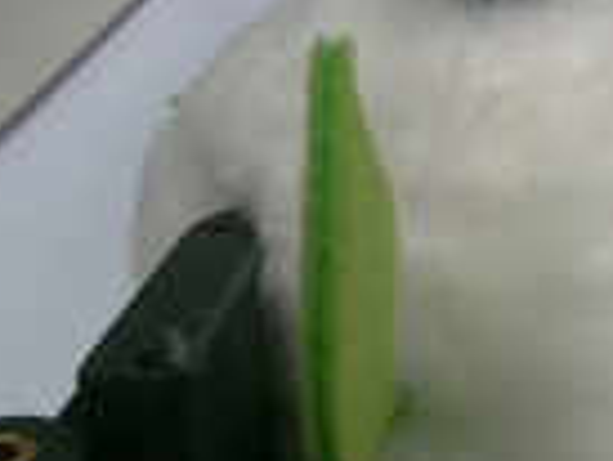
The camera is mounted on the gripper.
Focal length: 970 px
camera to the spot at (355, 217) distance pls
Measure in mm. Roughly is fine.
78mm.
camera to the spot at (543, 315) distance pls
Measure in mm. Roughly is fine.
77mm.
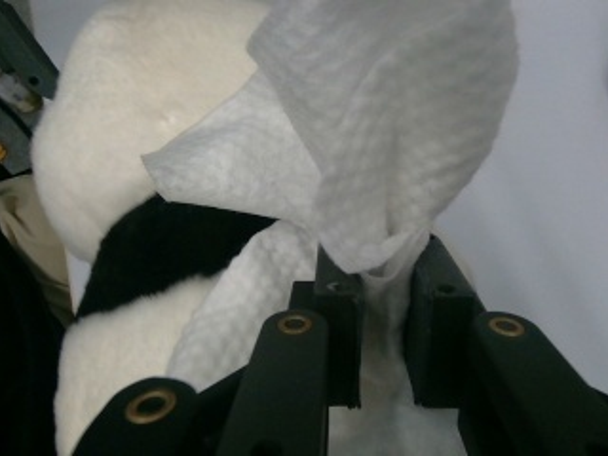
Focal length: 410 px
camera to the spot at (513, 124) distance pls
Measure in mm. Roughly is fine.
239mm.
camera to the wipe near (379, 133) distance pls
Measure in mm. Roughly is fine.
72mm.
